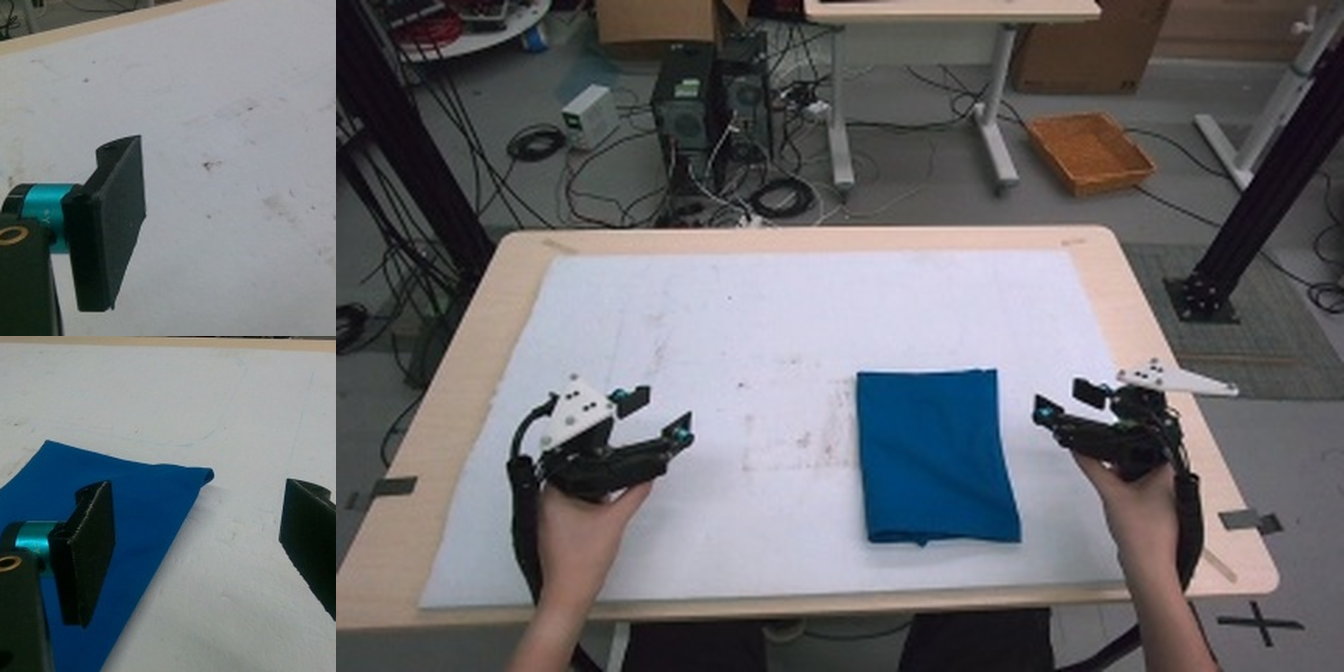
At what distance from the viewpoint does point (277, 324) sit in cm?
17.1

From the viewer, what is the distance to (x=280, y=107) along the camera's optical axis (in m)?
0.30

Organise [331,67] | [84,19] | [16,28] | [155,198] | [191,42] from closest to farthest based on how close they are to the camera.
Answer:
[155,198] < [331,67] < [191,42] < [16,28] < [84,19]

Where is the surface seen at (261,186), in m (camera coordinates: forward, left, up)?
(0.235, -0.060, -0.012)

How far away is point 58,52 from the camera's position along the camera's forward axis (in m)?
0.39

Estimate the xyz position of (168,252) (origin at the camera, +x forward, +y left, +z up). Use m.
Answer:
(0.205, -0.001, -0.046)

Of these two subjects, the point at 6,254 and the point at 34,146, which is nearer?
the point at 6,254

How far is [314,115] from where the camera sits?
0.937 feet

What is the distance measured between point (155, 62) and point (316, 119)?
0.16 m

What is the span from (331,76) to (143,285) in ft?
0.84

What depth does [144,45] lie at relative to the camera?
38.9 cm

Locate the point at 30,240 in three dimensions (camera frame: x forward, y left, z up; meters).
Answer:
(0.072, 0.025, -0.013)

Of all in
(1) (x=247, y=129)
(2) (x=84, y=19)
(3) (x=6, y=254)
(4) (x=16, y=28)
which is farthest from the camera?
(2) (x=84, y=19)

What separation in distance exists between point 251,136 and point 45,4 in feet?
7.77

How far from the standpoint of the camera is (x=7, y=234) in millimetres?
75

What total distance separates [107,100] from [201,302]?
0.636ft

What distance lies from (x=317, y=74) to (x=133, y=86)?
171 millimetres

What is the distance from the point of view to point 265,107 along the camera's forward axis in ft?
0.98

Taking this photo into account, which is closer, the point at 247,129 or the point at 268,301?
the point at 268,301

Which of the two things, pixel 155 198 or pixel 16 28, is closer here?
pixel 155 198

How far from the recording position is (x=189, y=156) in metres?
0.26

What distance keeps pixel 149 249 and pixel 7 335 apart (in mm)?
156

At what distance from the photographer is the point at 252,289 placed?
185mm
